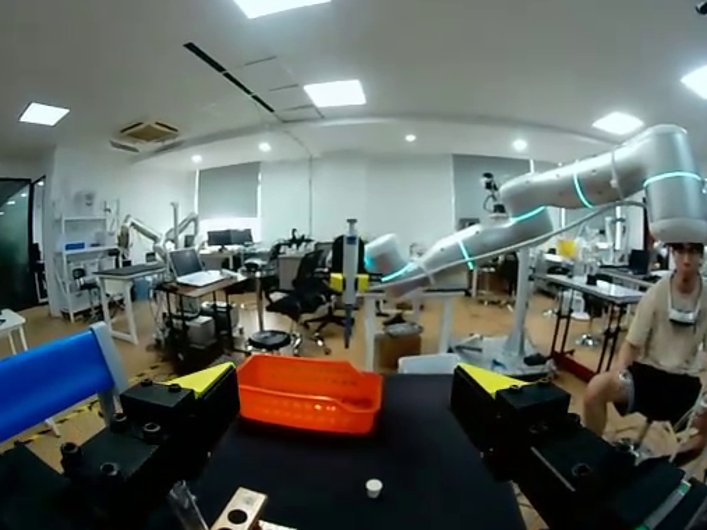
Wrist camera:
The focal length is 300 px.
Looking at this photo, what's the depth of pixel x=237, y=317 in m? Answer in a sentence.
Its depth is about 3.0m.
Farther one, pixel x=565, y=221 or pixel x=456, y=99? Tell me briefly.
pixel x=565, y=221
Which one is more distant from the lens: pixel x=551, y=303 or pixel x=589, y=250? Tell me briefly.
Probably pixel x=551, y=303.
